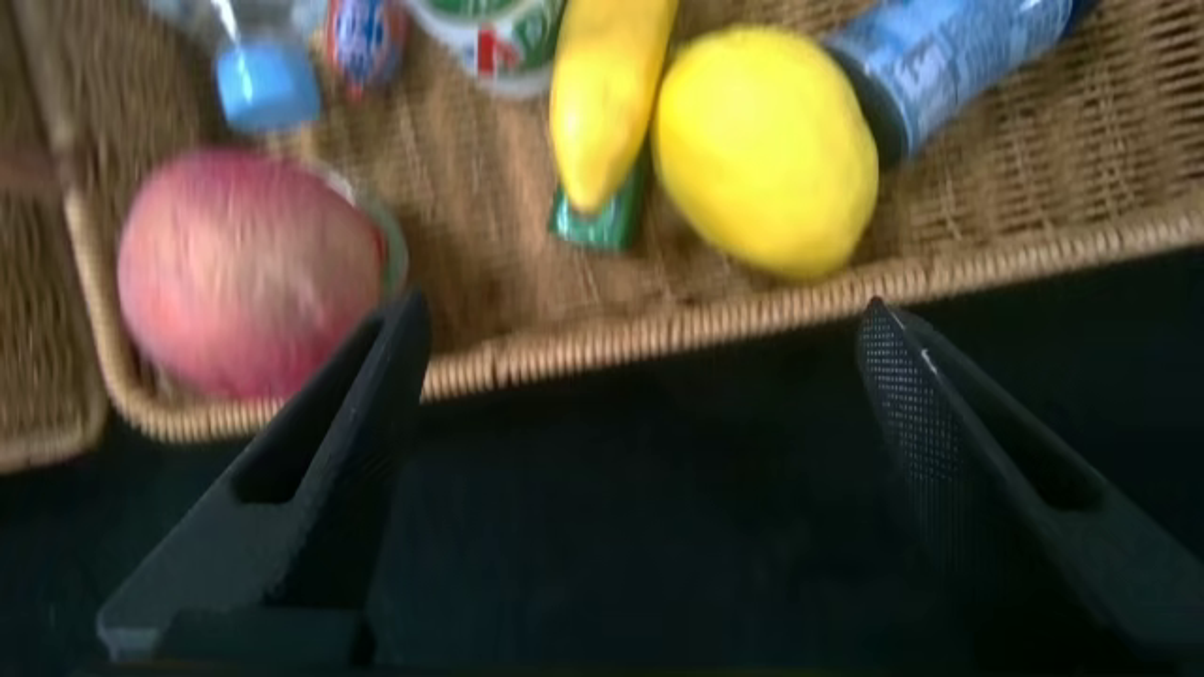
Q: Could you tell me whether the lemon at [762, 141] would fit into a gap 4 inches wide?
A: Yes.
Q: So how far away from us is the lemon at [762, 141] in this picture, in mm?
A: 174 millimetres.
